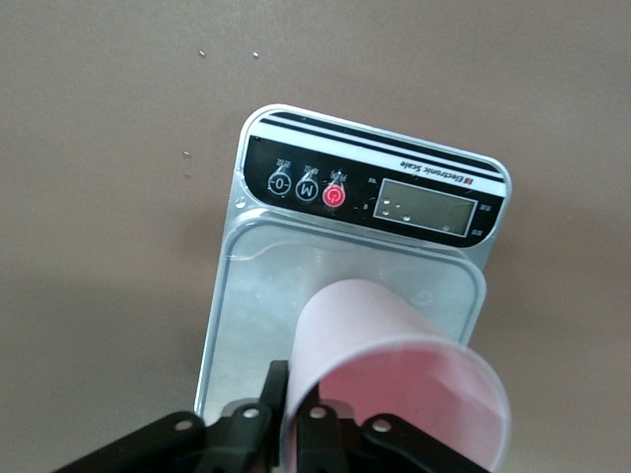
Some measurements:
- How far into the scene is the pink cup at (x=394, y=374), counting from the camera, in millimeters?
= 189
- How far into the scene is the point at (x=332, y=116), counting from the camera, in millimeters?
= 210
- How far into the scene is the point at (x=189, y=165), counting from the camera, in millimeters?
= 214
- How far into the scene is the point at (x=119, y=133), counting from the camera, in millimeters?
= 207
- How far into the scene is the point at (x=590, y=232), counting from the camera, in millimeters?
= 239
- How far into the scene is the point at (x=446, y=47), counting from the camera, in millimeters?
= 203
